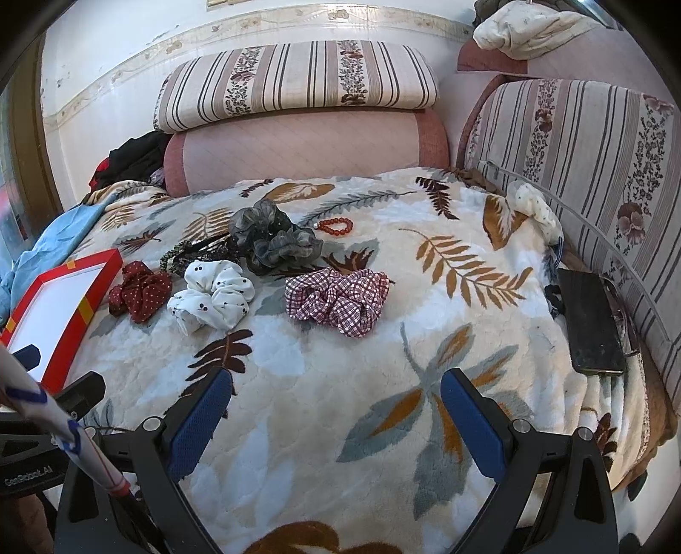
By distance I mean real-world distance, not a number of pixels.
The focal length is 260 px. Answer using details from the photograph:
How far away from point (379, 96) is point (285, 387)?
2.018 ft

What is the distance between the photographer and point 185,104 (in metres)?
0.442

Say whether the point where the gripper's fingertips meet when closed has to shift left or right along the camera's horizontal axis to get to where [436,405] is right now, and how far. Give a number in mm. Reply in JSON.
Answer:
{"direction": "right", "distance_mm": 69}

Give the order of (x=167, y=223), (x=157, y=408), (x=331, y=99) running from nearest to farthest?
(x=157, y=408) < (x=167, y=223) < (x=331, y=99)

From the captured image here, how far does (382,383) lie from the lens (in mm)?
182

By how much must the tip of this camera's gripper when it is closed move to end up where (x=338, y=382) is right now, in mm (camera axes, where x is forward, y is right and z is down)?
(56, 1, 28)

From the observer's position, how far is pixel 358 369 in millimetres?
194

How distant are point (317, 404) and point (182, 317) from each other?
14.0cm

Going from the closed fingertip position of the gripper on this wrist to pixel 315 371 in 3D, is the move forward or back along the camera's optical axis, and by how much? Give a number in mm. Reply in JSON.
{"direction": "forward", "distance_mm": 65}

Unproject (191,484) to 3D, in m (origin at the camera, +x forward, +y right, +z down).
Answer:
(0.122, -0.098, 0.128)

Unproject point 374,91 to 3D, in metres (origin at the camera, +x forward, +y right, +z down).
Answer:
(0.463, 0.089, -0.465)

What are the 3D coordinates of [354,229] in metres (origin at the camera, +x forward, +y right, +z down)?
(0.361, 0.026, -0.091)

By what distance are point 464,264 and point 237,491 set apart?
328mm

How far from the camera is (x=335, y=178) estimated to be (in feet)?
1.850

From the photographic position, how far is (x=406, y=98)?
476 millimetres

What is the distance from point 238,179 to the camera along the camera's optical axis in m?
0.596

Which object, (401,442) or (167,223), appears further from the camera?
(167,223)

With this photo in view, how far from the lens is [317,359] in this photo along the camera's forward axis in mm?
203

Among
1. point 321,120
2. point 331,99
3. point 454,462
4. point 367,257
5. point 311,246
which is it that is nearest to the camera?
point 454,462

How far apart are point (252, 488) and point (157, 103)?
84.0 cm

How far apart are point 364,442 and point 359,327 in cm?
9.0

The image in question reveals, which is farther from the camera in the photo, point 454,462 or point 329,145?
point 329,145

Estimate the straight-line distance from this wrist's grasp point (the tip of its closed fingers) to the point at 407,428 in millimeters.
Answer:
74

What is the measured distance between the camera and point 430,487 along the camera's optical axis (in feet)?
0.394

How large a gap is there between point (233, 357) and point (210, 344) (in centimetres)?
3.2

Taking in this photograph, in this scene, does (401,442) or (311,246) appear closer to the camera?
(401,442)

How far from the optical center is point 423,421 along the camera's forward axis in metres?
0.156
